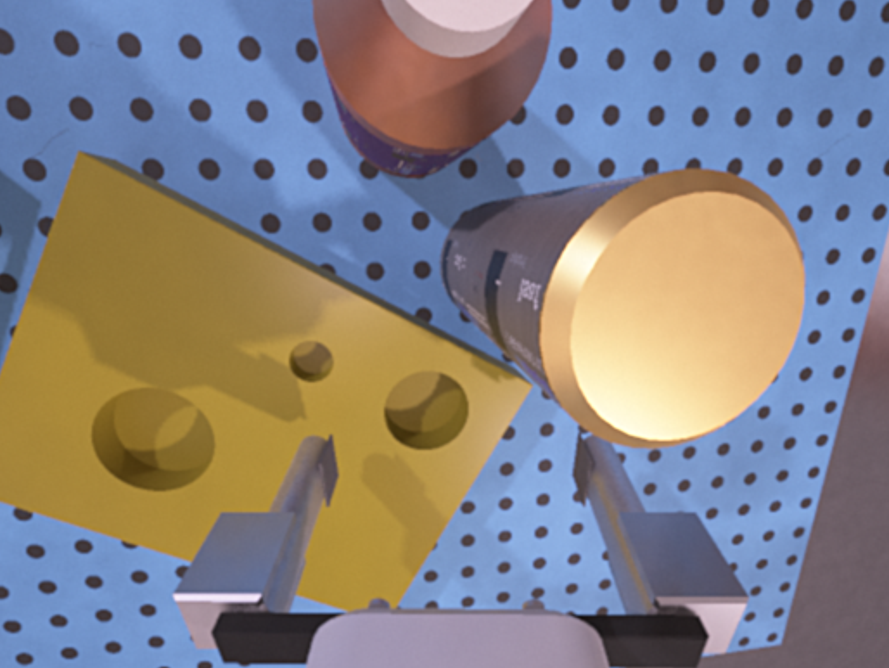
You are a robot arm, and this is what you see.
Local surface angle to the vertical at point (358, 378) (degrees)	90
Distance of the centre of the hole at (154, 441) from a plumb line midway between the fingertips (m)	0.117
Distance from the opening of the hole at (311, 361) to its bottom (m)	0.012
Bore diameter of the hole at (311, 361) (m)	0.017
